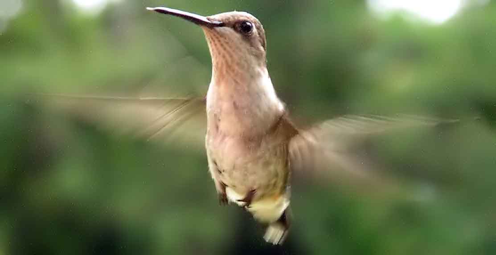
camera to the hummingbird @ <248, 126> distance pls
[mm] 175
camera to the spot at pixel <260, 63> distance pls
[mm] 177
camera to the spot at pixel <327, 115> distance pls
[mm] 152
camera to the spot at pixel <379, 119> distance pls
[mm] 149
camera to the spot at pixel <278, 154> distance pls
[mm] 182
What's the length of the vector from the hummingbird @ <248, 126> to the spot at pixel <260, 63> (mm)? 14
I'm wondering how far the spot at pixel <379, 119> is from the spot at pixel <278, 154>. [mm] 38
